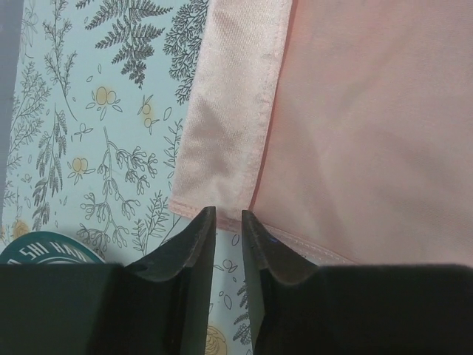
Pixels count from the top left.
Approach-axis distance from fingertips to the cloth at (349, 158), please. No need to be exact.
17 mm.
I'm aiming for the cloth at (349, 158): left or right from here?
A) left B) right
B)
